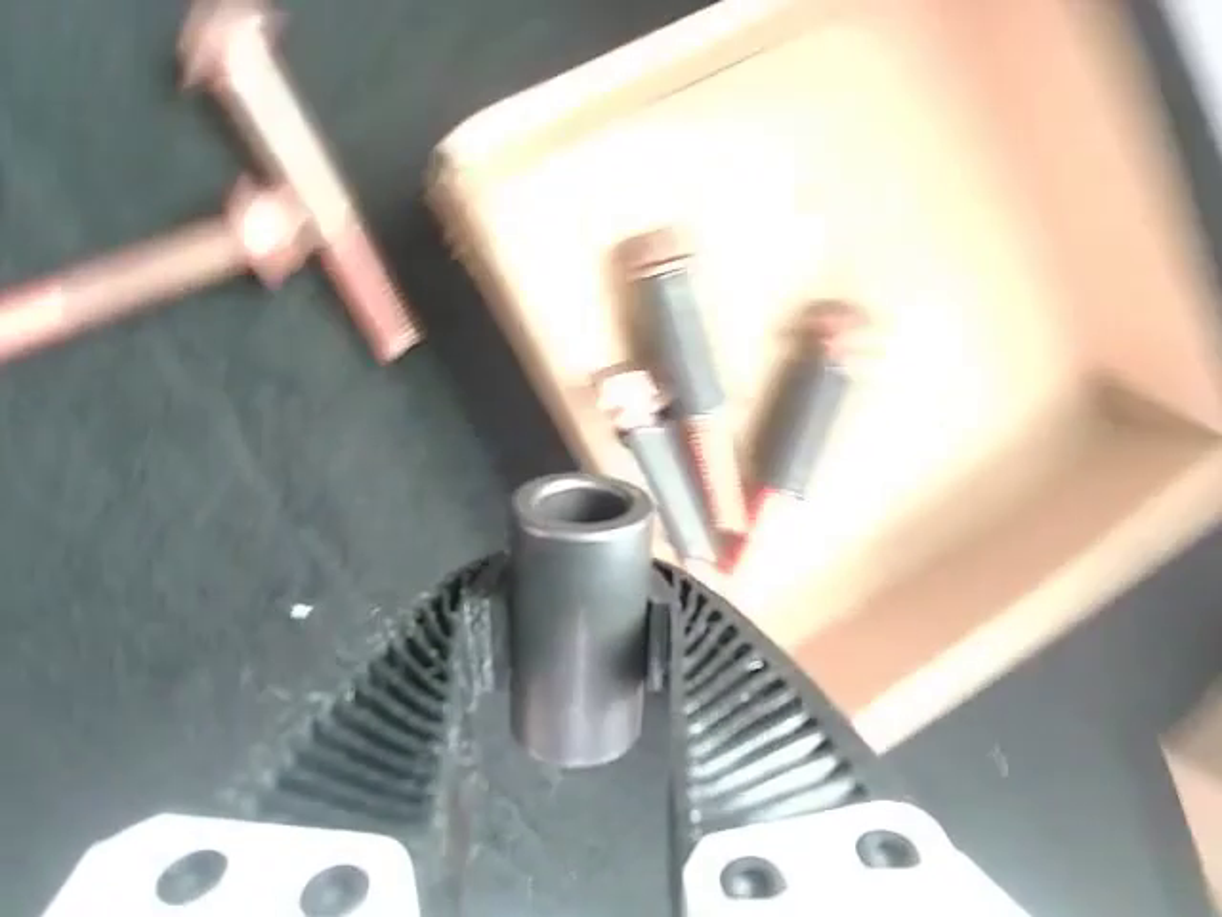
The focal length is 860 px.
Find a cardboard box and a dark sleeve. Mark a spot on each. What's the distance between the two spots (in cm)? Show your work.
Cardboard box: at (898, 213), depth ≈ 24.6 cm
Dark sleeve: at (579, 612), depth ≈ 11.4 cm
Gap in the image plane ≈ 12.3 cm
Depth gap = 24.6 - 11.4 = 13.2 cm
Total distance = sqrt(gap in the image plane^2 + depth gap^2) = sqrt(12.3^2 + 13.2^2) = 18.0 cm
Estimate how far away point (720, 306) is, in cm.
23.3
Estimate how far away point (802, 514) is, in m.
0.249
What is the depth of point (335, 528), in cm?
21.3
